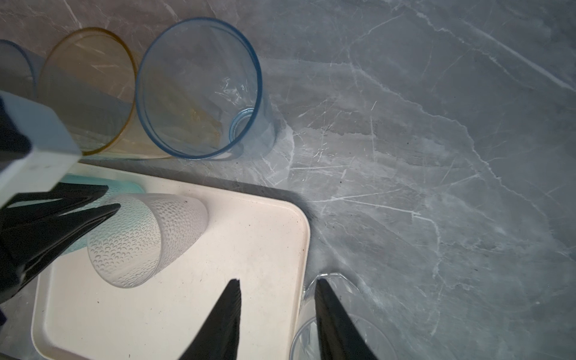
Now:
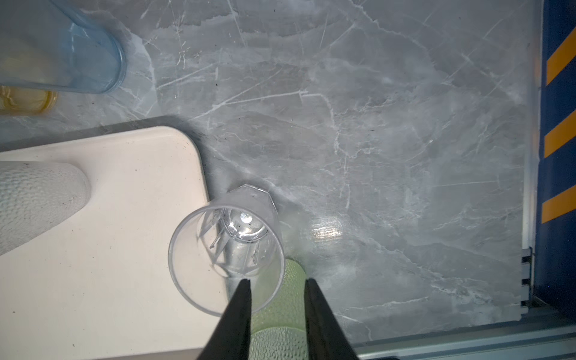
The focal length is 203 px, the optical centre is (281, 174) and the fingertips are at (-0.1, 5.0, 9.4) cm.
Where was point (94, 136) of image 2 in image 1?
[229, 189]
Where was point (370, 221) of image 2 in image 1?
[454, 358]
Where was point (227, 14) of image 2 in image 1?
[367, 134]
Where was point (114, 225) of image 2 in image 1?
[212, 263]
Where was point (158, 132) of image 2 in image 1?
[280, 203]
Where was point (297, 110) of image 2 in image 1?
[405, 226]
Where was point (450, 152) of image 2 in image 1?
[558, 322]
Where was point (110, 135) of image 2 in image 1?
[242, 193]
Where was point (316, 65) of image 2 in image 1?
[434, 196]
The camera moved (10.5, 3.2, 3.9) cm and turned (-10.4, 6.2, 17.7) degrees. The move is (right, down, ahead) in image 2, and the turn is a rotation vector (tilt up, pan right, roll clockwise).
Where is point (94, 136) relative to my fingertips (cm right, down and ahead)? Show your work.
In image 1: (229, 189)
Lens distortion: small
With the camera's turn undone = (229, 189) rotated by (10.4, -6.2, -17.7) degrees = (207, 172)
Disparity in x = 207 − 94 = 113 px
Pixels from centre = 207 − 281 = -74 px
Depth = (focal length × move right − pixels from centre × move ahead) ÷ disparity = (203 × 10.5 − (-74) × 3.9) ÷ 113 = (2131.5 − (-288.6)) ÷ 113 = 2420.1 ÷ 113 = 21.4 cm
Right of the camera ≈ -19.7 cm
Down from the camera ≈ -3.7 cm
Offset = (right, down, depth) − fingertips = (-19.7, -3.7, 21.4) − (-0.1, 5.0, 9.4) = (-19.6, -8.7, 12.0) cm
Between the fingers? no
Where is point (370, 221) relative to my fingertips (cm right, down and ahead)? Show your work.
In image 1: (454, 358)
Lens distortion: small
With the camera's turn undone = (454, 358) rotated by (10.4, -6.2, -17.7) degrees = (437, 244)
Disparity in x = 437 − 370 = 67 px
Pixels from centre = 437 − 281 = 156 px
Depth = (focal length × move right − pixels from centre × move ahead) ÷ disparity = (203 × 10.5 − 156 × 3.9) ÷ 67 = (2131.5 − 608.4) ÷ 67 = 1523.1 ÷ 67 = 22.7 cm
Right of the camera ≈ 10.1 cm
Down from the camera ≈ 5.0 cm
Offset = (right, down, depth) − fingertips = (10.1, 5.0, 22.7) − (-0.1, 5.0, 9.4) = (10.2, 0.0, 13.3) cm
Between the fingers? no
